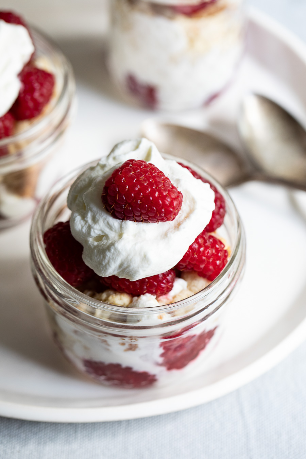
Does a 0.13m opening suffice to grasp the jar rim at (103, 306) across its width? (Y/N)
Y
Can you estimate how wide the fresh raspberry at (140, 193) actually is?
0.020m
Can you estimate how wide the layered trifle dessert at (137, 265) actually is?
0.075m
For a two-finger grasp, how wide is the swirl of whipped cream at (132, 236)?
0.051m
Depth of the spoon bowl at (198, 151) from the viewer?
0.391m
